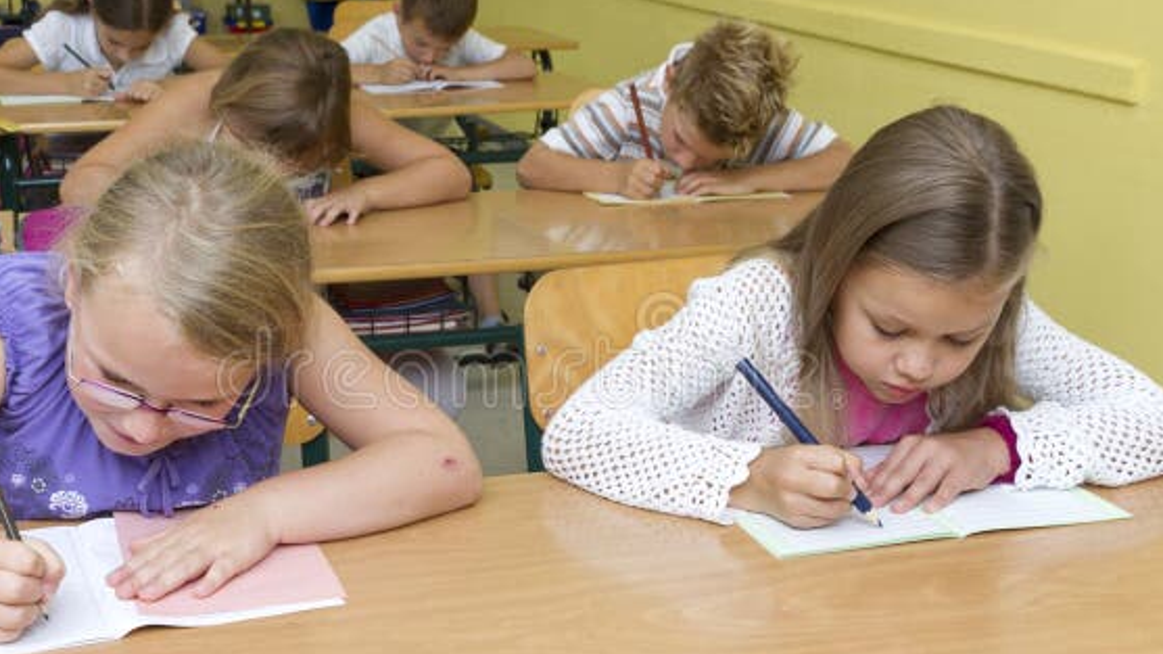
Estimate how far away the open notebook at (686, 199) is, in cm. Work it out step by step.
Endpoints: (586, 198), (788, 198)
Physical size ≈ 38.3 cm
Apparent size = 788 - 586 = 202 px
Focal length ≈ 1450 px
Distance = focal length * physical size / apparent size = 1450 * 38.3 / 202 = 274.9 cm
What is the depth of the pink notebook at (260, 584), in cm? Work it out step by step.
Endpoints: (121, 566), (331, 566)
Physical size ≈ 16.7 cm
Apparent size = 331 - 121 = 210 px
Distance = focal length * physical size / apparent size = 1450 * 16.7 / 210 = 115.3 cm
